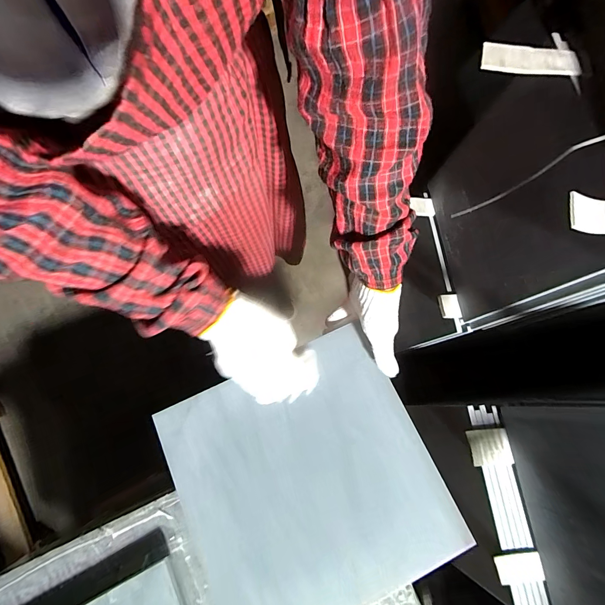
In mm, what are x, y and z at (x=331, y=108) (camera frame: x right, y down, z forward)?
(21, -144, 246)

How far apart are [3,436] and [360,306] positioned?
3.901ft

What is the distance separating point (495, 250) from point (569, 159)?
17.2 centimetres

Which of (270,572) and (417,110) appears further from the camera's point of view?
(270,572)

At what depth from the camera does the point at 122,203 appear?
12.10 inches

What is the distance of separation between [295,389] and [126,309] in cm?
22.3

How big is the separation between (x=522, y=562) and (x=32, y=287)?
145.9 cm

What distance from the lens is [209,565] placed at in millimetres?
389

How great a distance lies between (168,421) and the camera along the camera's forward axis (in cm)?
43.0

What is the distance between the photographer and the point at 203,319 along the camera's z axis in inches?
13.42

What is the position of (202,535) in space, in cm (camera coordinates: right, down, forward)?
(-11.9, 27.7, 39.5)

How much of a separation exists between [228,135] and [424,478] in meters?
0.469

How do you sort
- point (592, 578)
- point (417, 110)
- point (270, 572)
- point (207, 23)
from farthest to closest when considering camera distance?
point (592, 578) → point (270, 572) → point (417, 110) → point (207, 23)

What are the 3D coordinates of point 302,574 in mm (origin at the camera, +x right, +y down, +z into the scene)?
(0, 317, 387)

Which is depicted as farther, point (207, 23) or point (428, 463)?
point (428, 463)

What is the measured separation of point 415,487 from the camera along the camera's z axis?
0.411 meters

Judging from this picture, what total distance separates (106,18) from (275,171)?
1.074 ft

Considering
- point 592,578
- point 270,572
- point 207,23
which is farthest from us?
point 592,578

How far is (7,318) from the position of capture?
109.3cm

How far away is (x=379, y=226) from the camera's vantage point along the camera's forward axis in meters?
0.320

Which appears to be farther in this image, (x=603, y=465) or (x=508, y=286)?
(x=508, y=286)

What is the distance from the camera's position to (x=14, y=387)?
102.4 centimetres

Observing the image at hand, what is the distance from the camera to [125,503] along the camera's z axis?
96.7 cm
